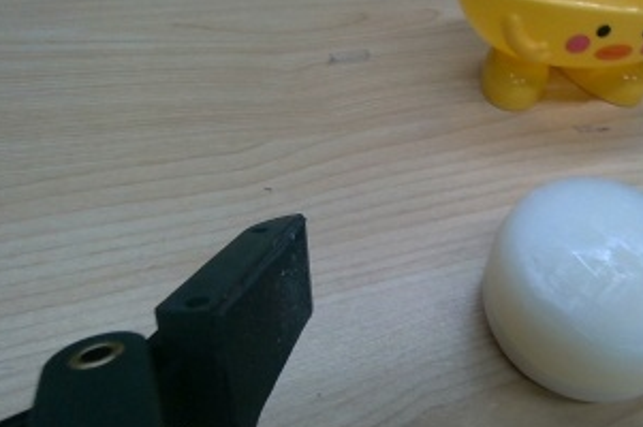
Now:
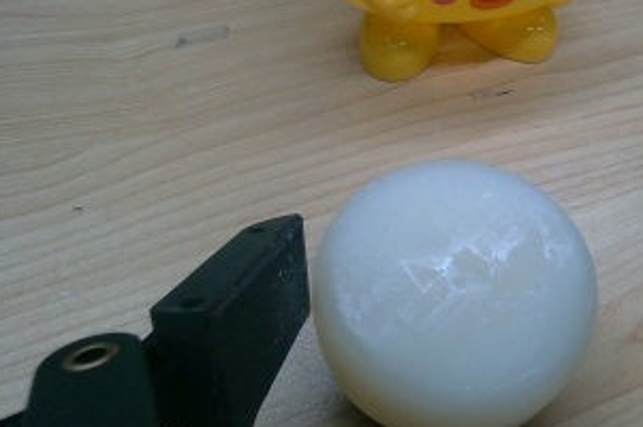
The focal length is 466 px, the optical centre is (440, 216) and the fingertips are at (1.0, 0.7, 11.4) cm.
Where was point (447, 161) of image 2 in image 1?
[583, 178]
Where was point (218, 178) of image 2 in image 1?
[377, 175]
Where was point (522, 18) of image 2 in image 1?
[622, 68]
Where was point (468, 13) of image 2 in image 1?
[588, 61]
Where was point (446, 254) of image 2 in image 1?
[605, 248]
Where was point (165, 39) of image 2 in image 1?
[319, 57]
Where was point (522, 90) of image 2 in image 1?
[618, 129]
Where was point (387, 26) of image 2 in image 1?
[513, 64]
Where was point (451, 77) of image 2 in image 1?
[559, 112]
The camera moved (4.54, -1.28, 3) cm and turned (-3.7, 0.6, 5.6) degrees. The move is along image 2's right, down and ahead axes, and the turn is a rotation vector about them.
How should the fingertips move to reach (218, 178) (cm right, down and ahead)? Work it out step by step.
In image 1: (377, 175)
Lens distortion: small
Without the rotation = (377, 175) rotated by (3.7, -0.6, -5.6) degrees = (366, 151)
Parallax in x = 366 − 218 = 148 px
Pixels from centre = 366 − 440 = -74 px
Depth = (focal length × move right − pixels from centre × move ahead) ÷ parallax = (466 × 4.54 − (-74) × 3) ÷ 148 = (2115.64 − (-222)) ÷ 148 = 2337.64 ÷ 148 = 15.8 cm
Right of the camera = (x − centre x) × depth ÷ focal length = (218 − 440) × 15.8 ÷ 466 = -7.5 cm
Down from the camera = (y − centre y) × depth ÷ focal length = (178 − 216) × 15.8 ÷ 466 = -1.3 cm
From the fingertips = (right, down, depth) − fingertips = (-7.5, -1.3, 15.8) − (1.0, 0.7, 11.4) = (-8.5, -2.0, 4.4) cm
If I closed now, would that point be between the fingertips? no
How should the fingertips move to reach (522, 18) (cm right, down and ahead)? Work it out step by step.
In image 1: (622, 68)
Lens distortion: small
Without the rotation = (622, 68) rotated by (3.7, -0.6, -5.6) degrees = (604, 17)
Parallax in x = 604 − 522 = 82 px
Pixels from centre = 604 − 440 = 164 px
Depth = (focal length × move right − pixels from centre × move ahead) ÷ parallax = (466 × 4.54 − 164 × 3) ÷ 82 = (2115.64 − 492) ÷ 82 = 1623.64 ÷ 82 = 19.8 cm
Right of the camera = (x − centre x) × depth ÷ focal length = (522 − 440) × 19.8 ÷ 466 = 3.5 cm
Down from the camera = (y − centre y) × depth ÷ focal length = (18 − 216) × 19.8 ÷ 466 = -8.4 cm
From the fingertips = (right, down, depth) − fingertips = (3.5, -8.4, 19.8) − (1.0, 0.7, 11.4) = (2.5, -9.1, 8.4) cm
If I closed now, would that point be between the fingertips? no
